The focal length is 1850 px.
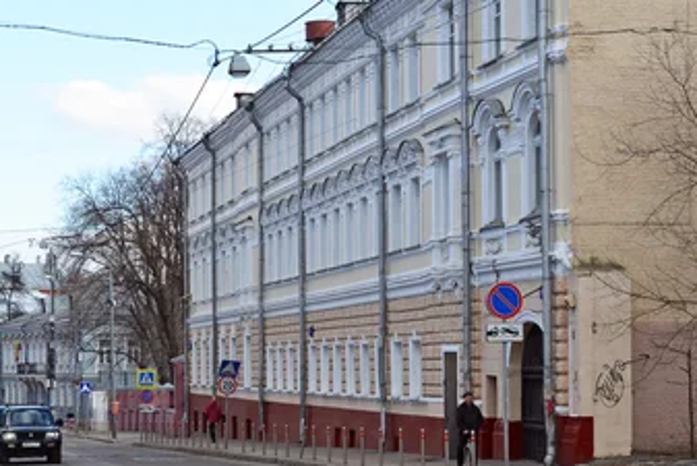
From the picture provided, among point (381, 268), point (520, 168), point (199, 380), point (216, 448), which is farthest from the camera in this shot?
point (199, 380)

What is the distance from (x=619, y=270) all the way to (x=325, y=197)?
20.5m

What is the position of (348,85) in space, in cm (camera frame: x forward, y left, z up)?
(5028, 0, 399)

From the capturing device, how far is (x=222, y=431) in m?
62.4

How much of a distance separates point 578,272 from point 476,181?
19.5ft

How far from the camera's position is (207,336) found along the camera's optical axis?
7317 centimetres

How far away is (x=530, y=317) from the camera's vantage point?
1365 inches

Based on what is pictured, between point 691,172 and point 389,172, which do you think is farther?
point 389,172

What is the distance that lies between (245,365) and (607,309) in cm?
3325

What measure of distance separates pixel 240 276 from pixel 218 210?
5387mm

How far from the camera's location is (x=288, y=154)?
58778mm

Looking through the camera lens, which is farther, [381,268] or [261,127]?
[261,127]

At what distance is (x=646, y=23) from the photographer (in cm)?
3396

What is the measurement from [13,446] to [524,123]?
1777 centimetres

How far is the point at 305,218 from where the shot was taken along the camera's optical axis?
184 feet

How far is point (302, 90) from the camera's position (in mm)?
55674

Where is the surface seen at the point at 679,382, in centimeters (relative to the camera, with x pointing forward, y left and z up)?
(3369, -603, -271)

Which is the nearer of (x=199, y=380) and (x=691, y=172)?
(x=691, y=172)

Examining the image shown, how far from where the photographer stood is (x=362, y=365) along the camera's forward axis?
48.4 meters

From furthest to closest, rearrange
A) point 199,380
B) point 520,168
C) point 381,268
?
point 199,380
point 381,268
point 520,168

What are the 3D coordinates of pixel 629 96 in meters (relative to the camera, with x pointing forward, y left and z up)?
(33.95, -5.18, 2.51)

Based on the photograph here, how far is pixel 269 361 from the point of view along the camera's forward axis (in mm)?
61162

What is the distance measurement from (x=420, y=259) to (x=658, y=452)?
427 inches
